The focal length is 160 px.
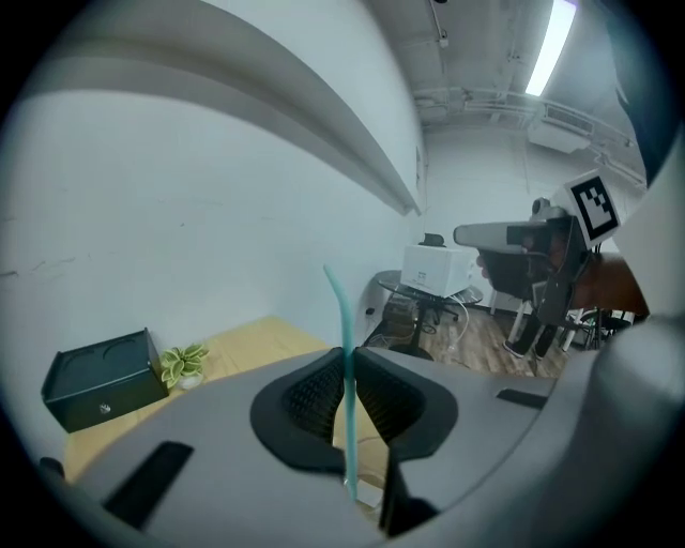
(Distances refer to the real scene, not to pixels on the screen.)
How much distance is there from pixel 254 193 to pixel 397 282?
0.935 meters

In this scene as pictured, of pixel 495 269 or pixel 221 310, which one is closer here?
pixel 495 269

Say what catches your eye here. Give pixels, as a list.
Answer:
- teal straw [343, 310]

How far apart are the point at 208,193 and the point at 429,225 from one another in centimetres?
287.5

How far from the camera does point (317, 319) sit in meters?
0.758

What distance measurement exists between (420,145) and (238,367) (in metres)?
2.794

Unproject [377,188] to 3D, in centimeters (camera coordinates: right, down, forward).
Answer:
(24.4, -62.7, 111.3)

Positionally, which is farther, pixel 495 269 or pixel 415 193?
pixel 415 193

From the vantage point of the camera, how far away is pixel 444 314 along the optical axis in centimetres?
211.5

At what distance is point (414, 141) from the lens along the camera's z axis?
1439mm

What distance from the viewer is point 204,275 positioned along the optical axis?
0.327m

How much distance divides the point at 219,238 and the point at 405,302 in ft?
5.858

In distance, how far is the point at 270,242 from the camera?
1.577 ft

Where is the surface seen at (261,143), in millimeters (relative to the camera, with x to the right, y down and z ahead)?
(-242, -379, 369)

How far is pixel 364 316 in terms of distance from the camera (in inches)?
50.86

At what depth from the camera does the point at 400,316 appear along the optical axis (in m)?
1.661

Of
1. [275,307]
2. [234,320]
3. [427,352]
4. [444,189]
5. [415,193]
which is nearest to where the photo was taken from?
[234,320]

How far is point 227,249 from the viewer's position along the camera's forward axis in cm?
36.9
